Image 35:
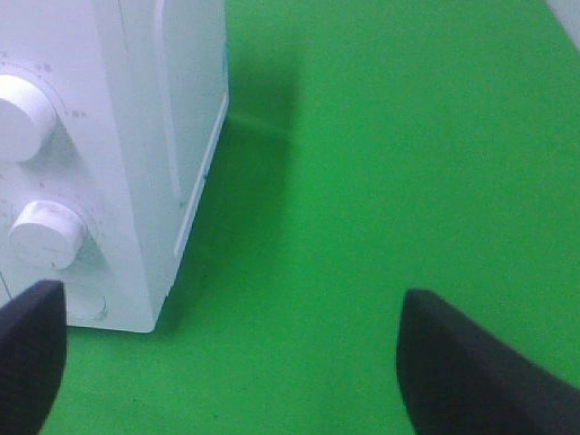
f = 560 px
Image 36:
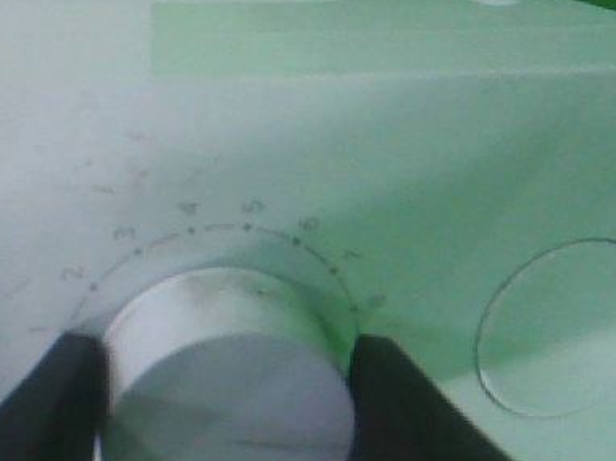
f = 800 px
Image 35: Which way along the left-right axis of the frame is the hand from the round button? right
